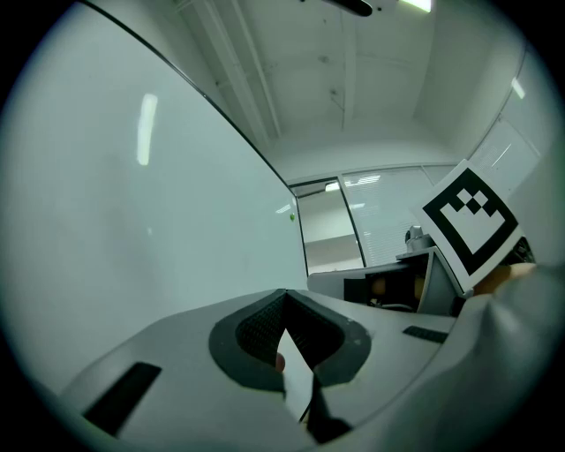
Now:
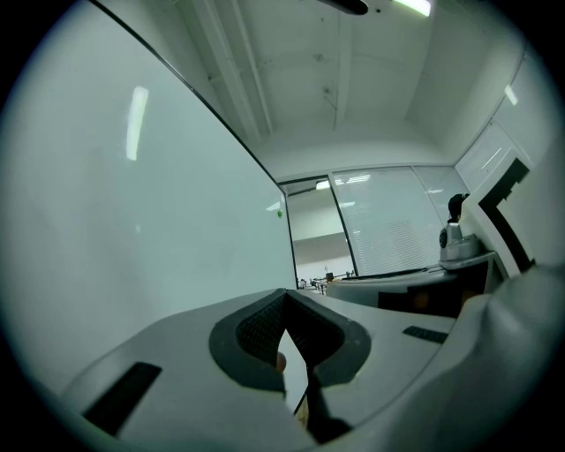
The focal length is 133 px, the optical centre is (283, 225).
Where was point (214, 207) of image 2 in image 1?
[230, 211]
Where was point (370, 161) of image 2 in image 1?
[379, 161]
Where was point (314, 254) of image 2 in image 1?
[325, 256]
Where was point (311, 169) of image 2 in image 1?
[321, 172]
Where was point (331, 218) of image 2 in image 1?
[341, 220]
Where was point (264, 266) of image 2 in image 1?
[277, 267]
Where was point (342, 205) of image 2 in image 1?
[352, 206]
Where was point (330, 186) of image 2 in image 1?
[340, 188]
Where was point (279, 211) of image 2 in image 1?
[291, 214]
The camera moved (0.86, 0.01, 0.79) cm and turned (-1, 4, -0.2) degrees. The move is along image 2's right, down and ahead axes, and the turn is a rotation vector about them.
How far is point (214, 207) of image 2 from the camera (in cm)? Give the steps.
Match in image 1: (230, 211)
Lens distortion: small
Without the rotation = (230, 211) rotated by (1, -4, 0.2) degrees = (219, 208)
Shift in x = 219 - 214 = 5 px, too small to triangulate
Depth by eye ≈ 23.2 cm
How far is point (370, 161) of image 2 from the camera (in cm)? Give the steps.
Match in image 1: (379, 161)
Lens distortion: too large to triangulate
Depth by eye ≈ 142.5 cm
